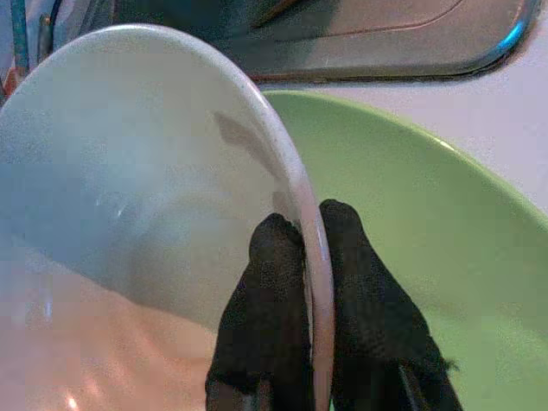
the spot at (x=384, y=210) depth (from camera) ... 12.1 centimeters.
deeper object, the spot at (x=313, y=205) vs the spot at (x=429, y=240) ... The spot at (x=429, y=240).
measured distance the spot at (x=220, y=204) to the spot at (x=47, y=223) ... 8.2 centimeters.
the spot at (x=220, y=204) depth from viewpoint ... 13.0 centimeters.
